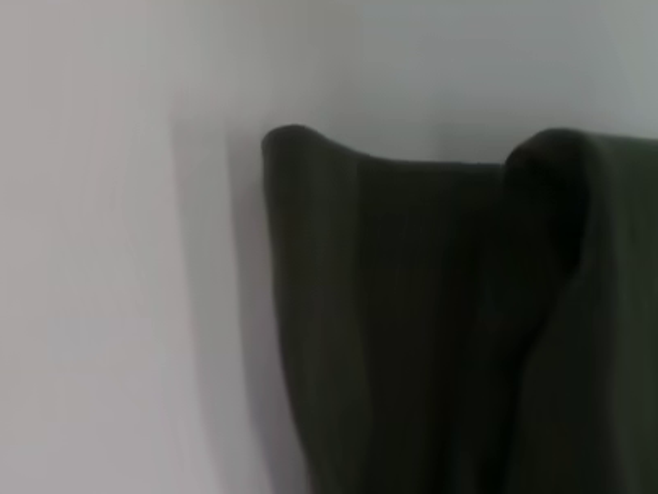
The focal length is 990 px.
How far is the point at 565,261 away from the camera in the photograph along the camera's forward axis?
0.203m

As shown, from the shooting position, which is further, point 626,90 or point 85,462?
point 626,90

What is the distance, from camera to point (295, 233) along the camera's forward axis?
7.77 inches

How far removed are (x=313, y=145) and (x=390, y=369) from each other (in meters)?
0.048

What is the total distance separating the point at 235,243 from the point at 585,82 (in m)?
0.110

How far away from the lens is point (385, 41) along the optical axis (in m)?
0.228

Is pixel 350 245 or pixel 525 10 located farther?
pixel 525 10

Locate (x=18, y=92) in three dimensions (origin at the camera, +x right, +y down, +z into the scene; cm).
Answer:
(-5.6, -2.8, 18.5)

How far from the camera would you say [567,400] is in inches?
7.42

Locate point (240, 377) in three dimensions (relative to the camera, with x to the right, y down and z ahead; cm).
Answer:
(-1.7, 2.5, 18.9)

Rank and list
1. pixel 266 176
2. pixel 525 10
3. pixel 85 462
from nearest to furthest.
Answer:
pixel 85 462 < pixel 266 176 < pixel 525 10

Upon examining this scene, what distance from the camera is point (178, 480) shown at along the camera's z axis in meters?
0.178

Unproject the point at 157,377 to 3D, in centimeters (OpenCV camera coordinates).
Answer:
(-3.2, 2.4, 18.2)

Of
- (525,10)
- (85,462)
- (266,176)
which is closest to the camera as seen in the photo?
(85,462)

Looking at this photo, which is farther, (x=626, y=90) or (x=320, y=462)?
(x=626, y=90)

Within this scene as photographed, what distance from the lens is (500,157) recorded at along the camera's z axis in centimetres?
23.6

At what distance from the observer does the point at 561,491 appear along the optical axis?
186 millimetres

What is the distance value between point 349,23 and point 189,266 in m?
0.071

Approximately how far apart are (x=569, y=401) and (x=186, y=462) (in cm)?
7.3

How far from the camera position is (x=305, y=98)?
0.214 meters

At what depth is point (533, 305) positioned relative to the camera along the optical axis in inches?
8.05

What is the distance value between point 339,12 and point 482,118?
4.2cm

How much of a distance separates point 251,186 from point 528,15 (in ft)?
0.310
